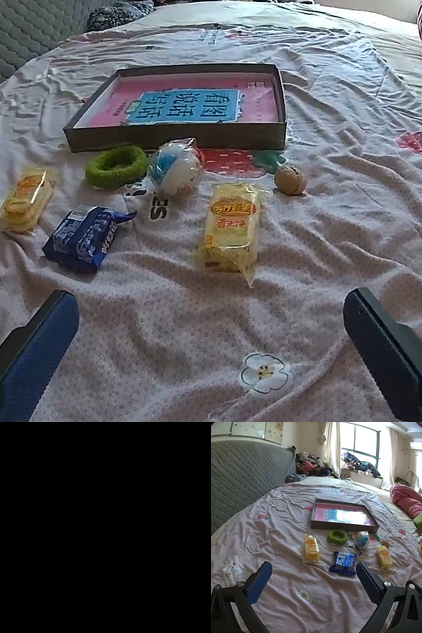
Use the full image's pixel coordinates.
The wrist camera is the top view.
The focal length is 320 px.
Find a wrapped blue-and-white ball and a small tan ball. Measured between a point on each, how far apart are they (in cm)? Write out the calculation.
Wrapped blue-and-white ball: at (175, 168), depth ≈ 28.6 cm
Small tan ball: at (290, 180), depth ≈ 30.2 cm
Offset across the image ≈ 10.9 cm
Depth offset = 30.2 - 28.6 = 1.6 cm
Total distance = √(offset across the image² + depth offset²) = √(10.9² + 1.6²) = 11.0 cm
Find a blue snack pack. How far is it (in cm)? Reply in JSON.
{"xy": [85, 234], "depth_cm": 25.6}
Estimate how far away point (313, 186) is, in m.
0.321
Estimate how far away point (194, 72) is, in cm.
55.3
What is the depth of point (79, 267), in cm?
24.8
